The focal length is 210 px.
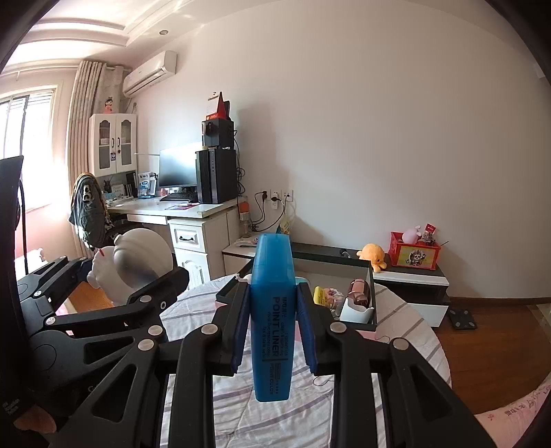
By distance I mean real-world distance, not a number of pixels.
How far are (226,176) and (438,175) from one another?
149.6 cm

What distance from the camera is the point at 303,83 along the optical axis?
1222mm

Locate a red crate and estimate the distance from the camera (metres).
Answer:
(413, 255), 1.108 metres

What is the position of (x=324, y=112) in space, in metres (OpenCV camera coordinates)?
(0.362, -0.847, 1.249)

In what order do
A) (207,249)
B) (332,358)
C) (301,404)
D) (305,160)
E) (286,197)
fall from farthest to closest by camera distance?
(286,197) > (305,160) > (207,249) > (301,404) > (332,358)

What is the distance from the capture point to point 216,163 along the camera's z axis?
127.8cm

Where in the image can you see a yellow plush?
(372, 255)

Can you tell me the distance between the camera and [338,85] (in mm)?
1149

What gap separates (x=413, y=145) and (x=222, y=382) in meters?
1.555

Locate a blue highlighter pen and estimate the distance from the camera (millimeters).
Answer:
(272, 321), 108 millimeters

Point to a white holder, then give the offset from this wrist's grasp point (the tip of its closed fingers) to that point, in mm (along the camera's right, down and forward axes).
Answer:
(356, 312), offset (139, 89, 185)

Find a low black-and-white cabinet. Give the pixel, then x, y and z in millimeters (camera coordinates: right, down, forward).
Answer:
[410,279], at (799, 250, 1016)

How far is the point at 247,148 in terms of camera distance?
4.994 feet

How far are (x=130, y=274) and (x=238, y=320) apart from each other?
0.291 feet

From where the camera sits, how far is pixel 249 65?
1293 mm

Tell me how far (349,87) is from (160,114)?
1.816m

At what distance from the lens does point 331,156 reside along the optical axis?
1.328 meters

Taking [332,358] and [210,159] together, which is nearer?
[332,358]

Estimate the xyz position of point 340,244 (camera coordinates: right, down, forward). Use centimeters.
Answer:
(49.9, 6.3, 148.5)

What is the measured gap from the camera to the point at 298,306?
104 mm

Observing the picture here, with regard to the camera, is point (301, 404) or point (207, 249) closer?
point (301, 404)

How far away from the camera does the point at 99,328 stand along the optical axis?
0.074 metres

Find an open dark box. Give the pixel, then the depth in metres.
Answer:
(331,262), 0.511 metres
